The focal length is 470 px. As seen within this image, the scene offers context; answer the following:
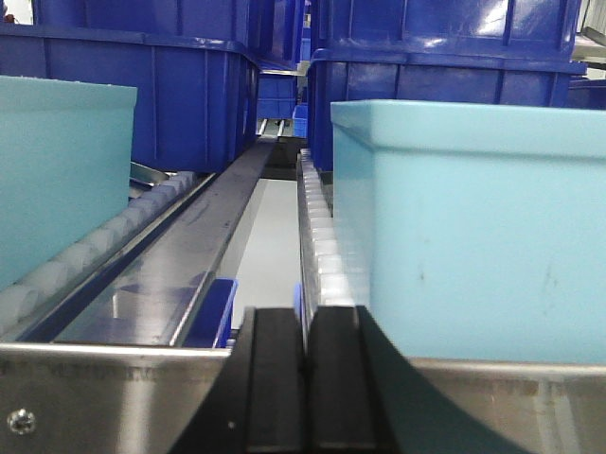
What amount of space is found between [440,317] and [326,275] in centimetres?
12.9

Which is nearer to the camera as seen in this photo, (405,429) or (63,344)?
(405,429)

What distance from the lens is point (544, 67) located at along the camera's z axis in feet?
2.000

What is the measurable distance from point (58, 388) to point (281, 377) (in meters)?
0.121

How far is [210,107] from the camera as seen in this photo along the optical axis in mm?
611

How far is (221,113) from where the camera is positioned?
61.4 centimetres

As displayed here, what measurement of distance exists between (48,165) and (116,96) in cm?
11.8

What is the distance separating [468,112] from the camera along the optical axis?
0.175 meters

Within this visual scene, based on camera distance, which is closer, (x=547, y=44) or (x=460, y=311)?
(x=460, y=311)

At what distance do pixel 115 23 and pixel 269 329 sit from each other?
0.657 m

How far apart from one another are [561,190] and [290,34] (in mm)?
955

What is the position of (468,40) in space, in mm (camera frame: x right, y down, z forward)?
(225, -234, 642)

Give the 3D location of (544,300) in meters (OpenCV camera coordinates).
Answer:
(0.109, 0.040, 0.212)

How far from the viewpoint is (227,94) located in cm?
61.8

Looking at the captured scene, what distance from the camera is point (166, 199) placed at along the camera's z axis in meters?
0.497

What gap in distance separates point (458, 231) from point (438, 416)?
0.449 feet

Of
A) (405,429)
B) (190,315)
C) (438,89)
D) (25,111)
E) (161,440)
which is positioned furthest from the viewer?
(438,89)

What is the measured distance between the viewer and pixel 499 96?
0.630m

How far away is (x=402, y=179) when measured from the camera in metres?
0.190

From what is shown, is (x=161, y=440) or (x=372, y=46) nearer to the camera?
(x=161, y=440)

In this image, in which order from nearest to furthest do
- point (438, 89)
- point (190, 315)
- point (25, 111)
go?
point (190, 315) < point (25, 111) < point (438, 89)

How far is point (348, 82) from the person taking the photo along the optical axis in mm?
629

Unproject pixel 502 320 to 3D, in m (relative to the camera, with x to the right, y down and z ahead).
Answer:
(0.087, 0.047, 0.205)
